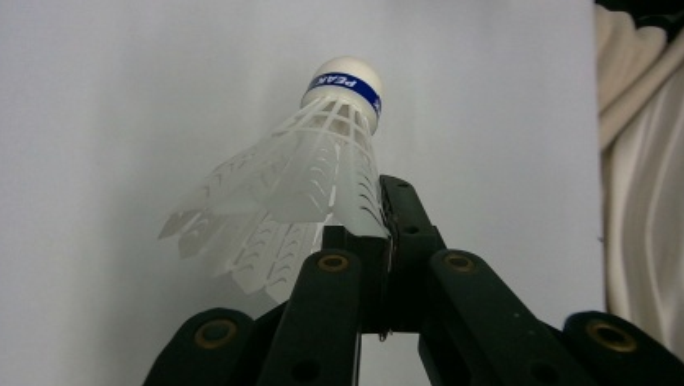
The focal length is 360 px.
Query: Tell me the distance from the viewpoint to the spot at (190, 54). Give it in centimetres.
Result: 18.2
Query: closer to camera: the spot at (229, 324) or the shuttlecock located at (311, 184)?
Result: spot at (229, 324)
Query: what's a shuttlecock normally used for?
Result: It's hit back and forth over a net with rackets in badminton.
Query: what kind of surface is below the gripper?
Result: A plain, pale, smooth surface
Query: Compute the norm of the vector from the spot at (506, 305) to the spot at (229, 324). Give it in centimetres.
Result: 4.8
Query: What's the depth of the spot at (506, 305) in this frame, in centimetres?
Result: 6.2
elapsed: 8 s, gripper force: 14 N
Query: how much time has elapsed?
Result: 8 s
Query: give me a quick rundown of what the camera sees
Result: A dark gripper with brass-colored pivots is at the bottom of the view, with its jaws at the skirt of a white shuttlecock that has a blue band. Behind it is a plain pale surface. Some cream-colored draped fabric shows along the right edge.
